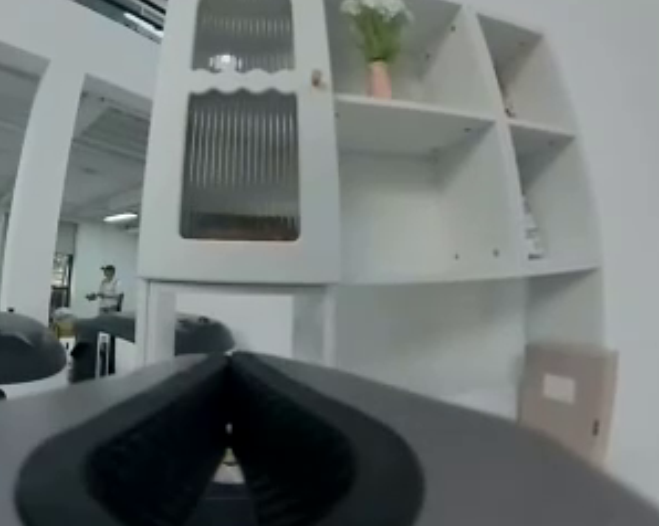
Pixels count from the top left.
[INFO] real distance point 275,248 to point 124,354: 100 cm.
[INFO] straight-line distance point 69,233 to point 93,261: 77 cm.
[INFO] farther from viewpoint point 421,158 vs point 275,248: Point 421,158.
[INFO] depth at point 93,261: 535 cm.
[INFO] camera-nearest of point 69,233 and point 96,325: Point 96,325.
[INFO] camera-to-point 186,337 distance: 120 cm.
